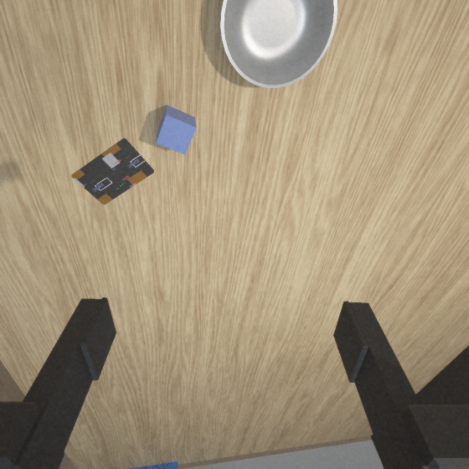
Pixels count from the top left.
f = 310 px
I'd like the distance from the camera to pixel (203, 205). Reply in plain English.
Pixel (203, 205) sits 0.433 m from the camera.
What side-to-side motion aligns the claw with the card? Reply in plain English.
To line the gripper up with the card, it needs to move 0.144 m to the left.
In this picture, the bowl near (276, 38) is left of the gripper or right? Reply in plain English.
With respect to the fingers, the bowl is located on the right.
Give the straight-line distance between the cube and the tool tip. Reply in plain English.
The distance from the fingertips to the cube is 0.273 m.
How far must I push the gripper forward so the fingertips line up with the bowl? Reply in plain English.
In the pointing direction, the distance still to close between the jaws and the bowl is 0.302 m.
